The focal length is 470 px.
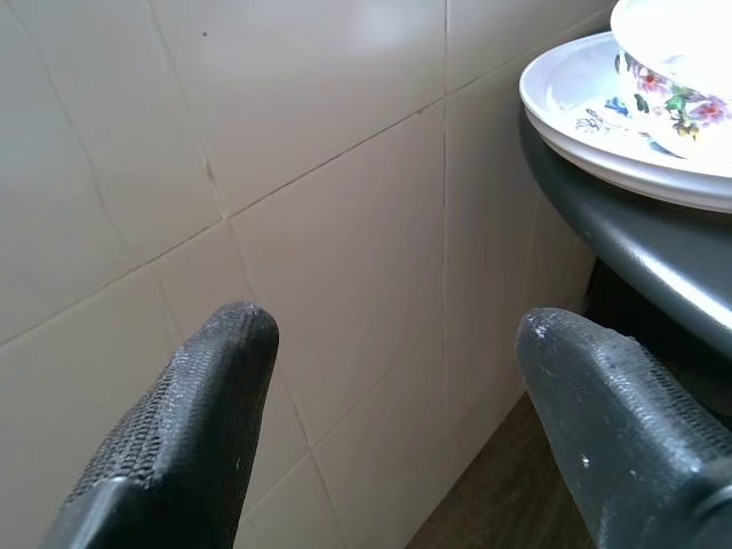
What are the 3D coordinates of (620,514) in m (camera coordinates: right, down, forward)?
(0.035, 0.034, 0.065)

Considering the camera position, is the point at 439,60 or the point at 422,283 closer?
the point at 439,60

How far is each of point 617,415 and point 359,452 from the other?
0.424 meters

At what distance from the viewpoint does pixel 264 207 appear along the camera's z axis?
256 millimetres

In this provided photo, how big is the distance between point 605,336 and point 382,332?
329 millimetres

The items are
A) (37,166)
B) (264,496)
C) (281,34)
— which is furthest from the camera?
(264,496)

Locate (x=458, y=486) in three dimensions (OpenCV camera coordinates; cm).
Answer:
(14.6, 35.2, 76.7)

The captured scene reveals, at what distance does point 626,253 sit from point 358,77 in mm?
173

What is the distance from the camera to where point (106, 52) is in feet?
0.561

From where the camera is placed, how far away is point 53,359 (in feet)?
0.663

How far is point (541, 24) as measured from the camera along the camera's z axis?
0.394m

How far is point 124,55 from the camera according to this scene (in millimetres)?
176

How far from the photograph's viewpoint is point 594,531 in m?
0.072

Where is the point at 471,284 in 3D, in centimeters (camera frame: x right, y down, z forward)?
(10.9, 1.1, 49.9)

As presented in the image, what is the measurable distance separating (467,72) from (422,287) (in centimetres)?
18.3

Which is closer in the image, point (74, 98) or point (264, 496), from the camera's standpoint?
point (74, 98)

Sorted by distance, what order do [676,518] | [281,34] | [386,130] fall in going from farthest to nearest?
[386,130], [281,34], [676,518]

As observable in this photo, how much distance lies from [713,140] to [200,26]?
0.760 feet

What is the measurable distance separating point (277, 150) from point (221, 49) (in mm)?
58

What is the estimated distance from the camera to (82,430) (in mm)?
227

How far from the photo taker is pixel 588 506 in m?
0.074

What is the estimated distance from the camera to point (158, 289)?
0.743 feet

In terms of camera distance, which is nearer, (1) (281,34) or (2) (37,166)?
(2) (37,166)
